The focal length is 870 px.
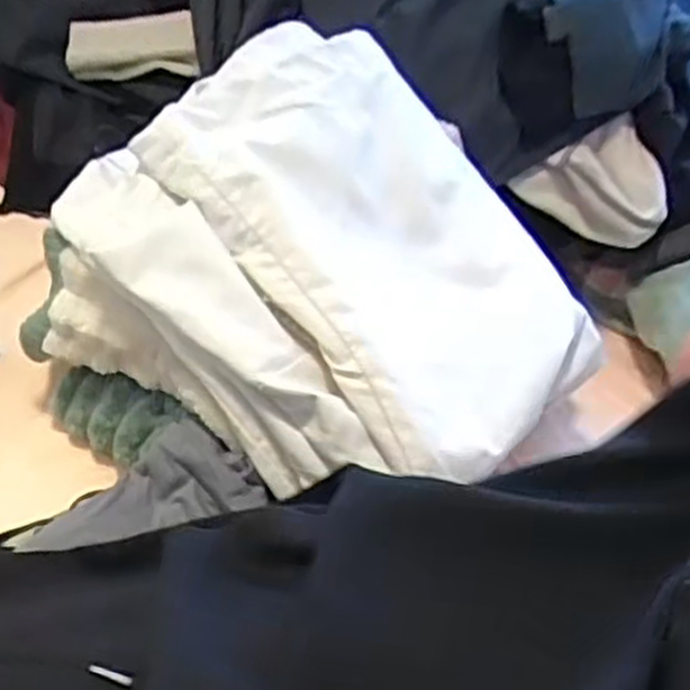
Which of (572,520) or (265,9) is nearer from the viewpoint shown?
(572,520)

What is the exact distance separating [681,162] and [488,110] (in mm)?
187

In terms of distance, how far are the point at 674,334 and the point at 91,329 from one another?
1.613 ft

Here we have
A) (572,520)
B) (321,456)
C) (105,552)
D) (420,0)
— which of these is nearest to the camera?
(572,520)

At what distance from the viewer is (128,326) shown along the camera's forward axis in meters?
0.605

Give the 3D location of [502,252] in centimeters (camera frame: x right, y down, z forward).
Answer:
(11.2, -6.2, 70.2)

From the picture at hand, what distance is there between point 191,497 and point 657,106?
574 mm

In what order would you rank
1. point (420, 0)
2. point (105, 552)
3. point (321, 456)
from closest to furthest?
point (105, 552), point (321, 456), point (420, 0)

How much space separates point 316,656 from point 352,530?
60mm

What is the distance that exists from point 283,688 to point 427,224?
42.6cm

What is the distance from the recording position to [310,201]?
2.105 ft

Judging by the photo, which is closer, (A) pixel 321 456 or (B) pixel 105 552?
(B) pixel 105 552

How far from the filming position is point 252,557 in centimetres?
39.0

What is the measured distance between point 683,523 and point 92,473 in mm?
483

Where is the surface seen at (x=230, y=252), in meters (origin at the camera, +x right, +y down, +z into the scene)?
(-0.081, -0.059, 0.608)

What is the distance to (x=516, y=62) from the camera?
838 mm

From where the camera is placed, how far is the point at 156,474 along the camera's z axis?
1.981ft

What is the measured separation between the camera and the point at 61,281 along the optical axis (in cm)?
65.4

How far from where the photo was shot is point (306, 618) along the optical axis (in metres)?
0.362

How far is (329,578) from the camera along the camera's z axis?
373 millimetres

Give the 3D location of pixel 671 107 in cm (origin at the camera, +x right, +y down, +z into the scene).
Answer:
(28.4, -20.1, 89.6)

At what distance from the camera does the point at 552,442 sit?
79.6 cm
